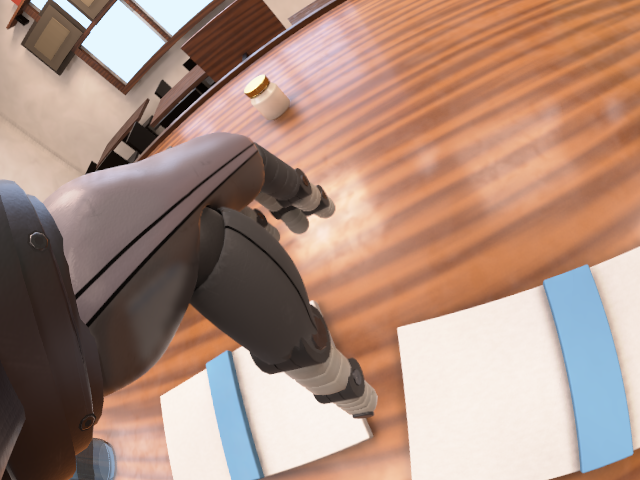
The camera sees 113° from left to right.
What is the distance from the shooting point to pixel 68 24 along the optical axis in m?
2.20

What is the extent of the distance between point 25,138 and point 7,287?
5.24 meters

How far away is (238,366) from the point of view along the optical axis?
407 mm

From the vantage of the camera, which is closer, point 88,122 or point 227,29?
point 227,29

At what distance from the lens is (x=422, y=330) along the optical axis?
0.997 feet

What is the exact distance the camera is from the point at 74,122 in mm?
3240

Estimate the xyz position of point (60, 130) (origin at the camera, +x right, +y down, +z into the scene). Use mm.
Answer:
(-3531, -1490, 3235)

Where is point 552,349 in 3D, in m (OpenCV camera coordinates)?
(0.207, 0.097, 0.225)

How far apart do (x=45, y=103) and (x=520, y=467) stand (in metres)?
5.01

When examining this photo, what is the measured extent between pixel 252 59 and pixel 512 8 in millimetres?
826

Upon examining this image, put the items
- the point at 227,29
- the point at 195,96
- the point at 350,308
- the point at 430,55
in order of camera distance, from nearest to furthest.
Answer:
the point at 350,308 < the point at 430,55 < the point at 227,29 < the point at 195,96

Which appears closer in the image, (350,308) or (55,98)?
(350,308)

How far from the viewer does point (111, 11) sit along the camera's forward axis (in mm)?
2332

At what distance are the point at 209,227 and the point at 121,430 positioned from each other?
0.70m

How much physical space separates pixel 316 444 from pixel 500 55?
2.038 feet

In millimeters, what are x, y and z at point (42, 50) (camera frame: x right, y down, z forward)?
(-3153, -2153, 2253)

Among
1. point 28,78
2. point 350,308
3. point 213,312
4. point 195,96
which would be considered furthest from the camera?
point 28,78

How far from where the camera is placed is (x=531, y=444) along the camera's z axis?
7.71 inches

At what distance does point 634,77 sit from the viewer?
0.27 m

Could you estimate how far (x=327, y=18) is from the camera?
86.2 cm

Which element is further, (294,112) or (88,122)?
(88,122)

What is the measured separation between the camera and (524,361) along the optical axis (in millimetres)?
235

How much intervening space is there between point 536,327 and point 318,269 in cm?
27.5
